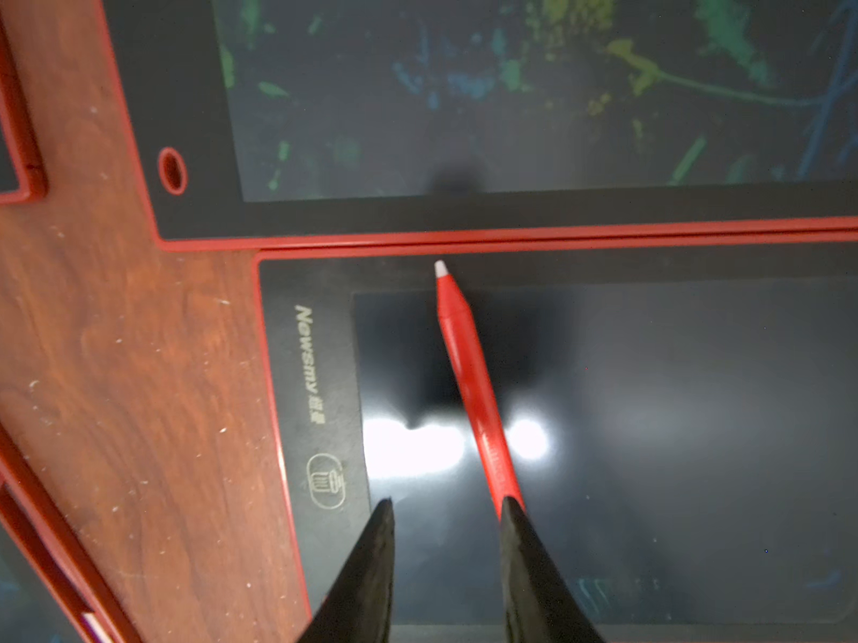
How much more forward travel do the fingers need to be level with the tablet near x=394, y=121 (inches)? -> 1.6 inches
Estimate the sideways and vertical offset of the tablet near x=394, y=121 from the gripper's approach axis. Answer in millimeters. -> left: 16 millimeters, up: 88 millimeters
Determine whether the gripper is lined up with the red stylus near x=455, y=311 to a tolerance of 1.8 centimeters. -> nope
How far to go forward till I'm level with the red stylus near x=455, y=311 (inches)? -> 1.0 inches
